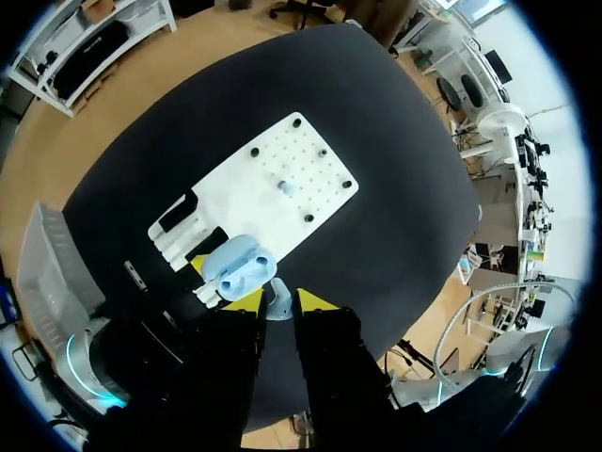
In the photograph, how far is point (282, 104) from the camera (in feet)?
0.94

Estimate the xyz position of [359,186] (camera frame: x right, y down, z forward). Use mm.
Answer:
(117, -54, 309)

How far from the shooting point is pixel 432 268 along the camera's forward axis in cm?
34.8

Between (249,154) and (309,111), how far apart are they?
127mm

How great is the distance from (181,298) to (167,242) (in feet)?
0.29

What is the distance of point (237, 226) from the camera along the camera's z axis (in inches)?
10.52

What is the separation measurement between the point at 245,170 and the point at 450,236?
18.54 inches

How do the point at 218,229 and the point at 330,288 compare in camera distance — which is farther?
the point at 330,288

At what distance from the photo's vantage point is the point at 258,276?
0.468ft

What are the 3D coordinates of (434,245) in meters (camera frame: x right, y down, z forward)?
(0.318, 0.056, 0.347)

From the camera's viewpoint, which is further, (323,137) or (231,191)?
(323,137)

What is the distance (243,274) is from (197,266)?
3.7 centimetres

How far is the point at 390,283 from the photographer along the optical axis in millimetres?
323

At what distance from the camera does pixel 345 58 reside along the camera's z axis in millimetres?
312

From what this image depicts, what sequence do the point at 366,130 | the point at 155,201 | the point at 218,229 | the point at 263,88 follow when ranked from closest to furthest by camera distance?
1. the point at 218,229
2. the point at 155,201
3. the point at 263,88
4. the point at 366,130

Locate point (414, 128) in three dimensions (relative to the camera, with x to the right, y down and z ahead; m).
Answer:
(0.277, -0.201, 0.341)

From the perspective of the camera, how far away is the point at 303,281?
0.953ft

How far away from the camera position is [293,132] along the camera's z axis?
0.28 m

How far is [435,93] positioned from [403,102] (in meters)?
1.62

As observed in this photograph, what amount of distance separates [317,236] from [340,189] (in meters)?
0.08

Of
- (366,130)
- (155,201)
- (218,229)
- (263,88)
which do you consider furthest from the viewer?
(366,130)

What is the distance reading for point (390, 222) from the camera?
322mm

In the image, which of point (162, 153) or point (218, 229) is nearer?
point (218, 229)
